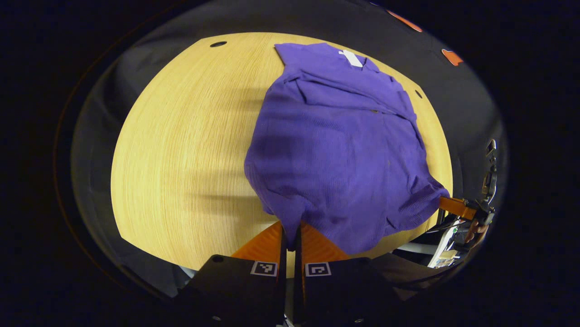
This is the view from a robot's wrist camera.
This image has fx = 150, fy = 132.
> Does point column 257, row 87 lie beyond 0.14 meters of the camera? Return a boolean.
true
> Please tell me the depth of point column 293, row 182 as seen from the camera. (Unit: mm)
194 millimeters
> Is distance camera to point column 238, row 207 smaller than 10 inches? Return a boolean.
true
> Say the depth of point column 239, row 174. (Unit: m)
0.201 meters
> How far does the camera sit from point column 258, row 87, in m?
0.233 meters
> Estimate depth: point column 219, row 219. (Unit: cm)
18.5 centimeters
